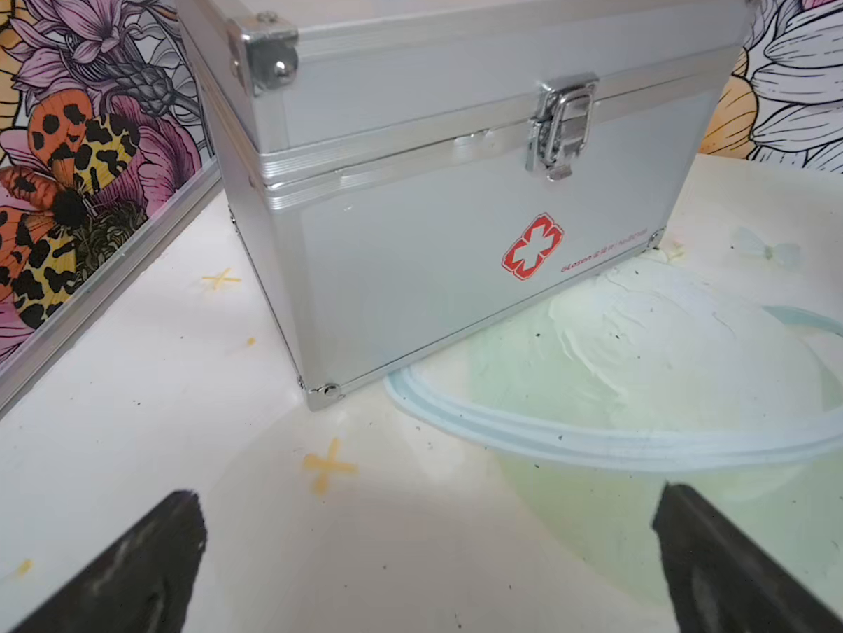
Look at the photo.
L/R of the red emblem w.r.t. gripper	right
wrist cam up-down from the gripper axis to the silver case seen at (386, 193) (mm)	30 up
camera depth of the silver case (mm)	167
remaining TCP advance to the red emblem (mm)	152
lateral gap from the gripper to the silver case (mm)	17 left
